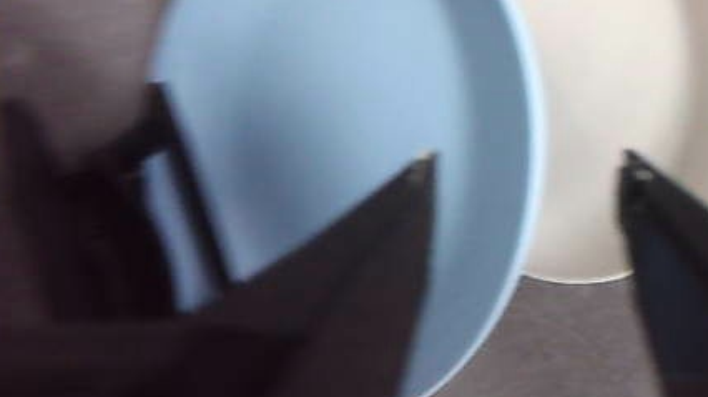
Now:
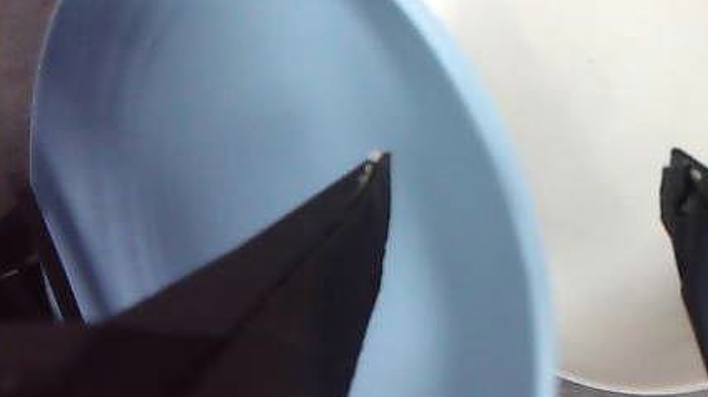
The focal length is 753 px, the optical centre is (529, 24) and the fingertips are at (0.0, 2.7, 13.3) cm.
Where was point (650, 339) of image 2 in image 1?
[597, 247]
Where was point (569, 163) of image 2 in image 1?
[551, 125]
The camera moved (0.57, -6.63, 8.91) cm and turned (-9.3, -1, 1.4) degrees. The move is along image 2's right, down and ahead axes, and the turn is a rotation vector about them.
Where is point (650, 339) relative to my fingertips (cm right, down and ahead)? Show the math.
Match in image 1: (597, 247)
Lens distortion: small
Corrected for the turn = (597, 247) rotated by (9.3, 1, -1.4) degrees = (612, 118)
Parallax in y = 118 - 339 = -221 px
Pixels from centre = 118 - 24 = 94 px
Depth = (focal length * move down - pixels from centre * move ahead) / parallax = (753 * (-6.63) - 94 * 8.91) / (-221) = (-4992.39 - 837.54) / (-221) = -5829.93 / (-221) = 26.4 cm
Right of the camera = (x - centre x) * depth / focal length = (650 - 529) * 26.4 / 753 = 4.2 cm
Down from the camera = (y - centre y) * depth / focal length = (339 - 24) * 26.4 / 753 = 11.0 cm
Offset = (right, down, depth) - fingertips = (4.2, 11.0, 26.4) - (0.0, 2.7, 13.3) = (4.2, 8.3, 13.1) cm
If I closed now, would that point be between the fingertips? no
